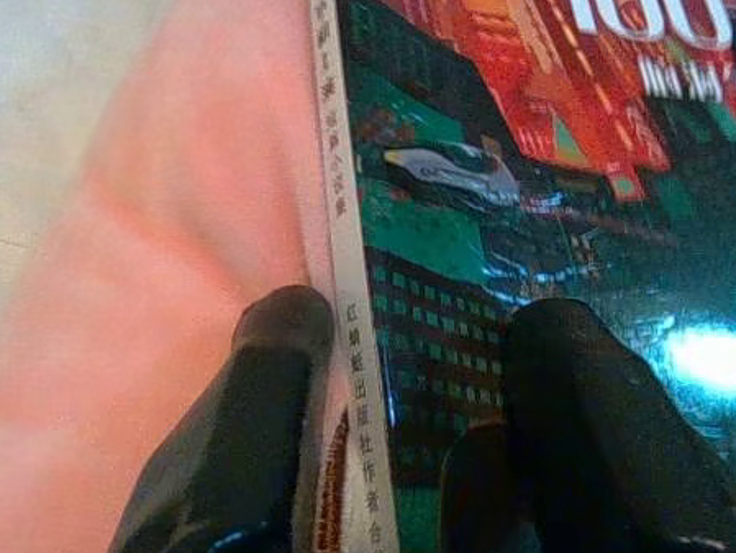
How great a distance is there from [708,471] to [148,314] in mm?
91

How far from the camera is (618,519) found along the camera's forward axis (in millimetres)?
62

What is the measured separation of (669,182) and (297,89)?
0.233ft

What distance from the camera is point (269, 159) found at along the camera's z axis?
0.122 metres

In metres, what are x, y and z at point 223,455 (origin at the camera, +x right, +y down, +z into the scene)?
(-0.014, 0.017, 0.064)

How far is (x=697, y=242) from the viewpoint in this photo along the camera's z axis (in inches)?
4.71

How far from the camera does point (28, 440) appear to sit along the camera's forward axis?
11.1 centimetres

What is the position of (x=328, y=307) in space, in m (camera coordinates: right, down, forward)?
(-0.006, 0.005, 0.099)

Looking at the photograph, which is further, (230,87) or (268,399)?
(230,87)

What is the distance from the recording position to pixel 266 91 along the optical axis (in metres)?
0.127

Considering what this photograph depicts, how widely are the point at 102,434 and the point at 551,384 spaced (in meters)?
0.073

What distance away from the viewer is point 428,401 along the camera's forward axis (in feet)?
0.304

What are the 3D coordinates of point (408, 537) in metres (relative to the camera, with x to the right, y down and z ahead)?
(0.005, 0.032, 0.083)

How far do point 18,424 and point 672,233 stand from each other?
118mm

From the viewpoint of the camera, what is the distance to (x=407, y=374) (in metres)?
0.093

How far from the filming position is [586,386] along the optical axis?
0.239 ft

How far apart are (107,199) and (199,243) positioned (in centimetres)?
3.3

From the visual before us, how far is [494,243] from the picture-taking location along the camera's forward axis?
10.8cm

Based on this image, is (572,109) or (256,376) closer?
(256,376)

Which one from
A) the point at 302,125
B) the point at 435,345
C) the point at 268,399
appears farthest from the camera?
the point at 302,125

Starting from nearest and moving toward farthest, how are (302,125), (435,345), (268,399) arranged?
(268,399) < (435,345) < (302,125)

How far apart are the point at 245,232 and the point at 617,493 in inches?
3.05
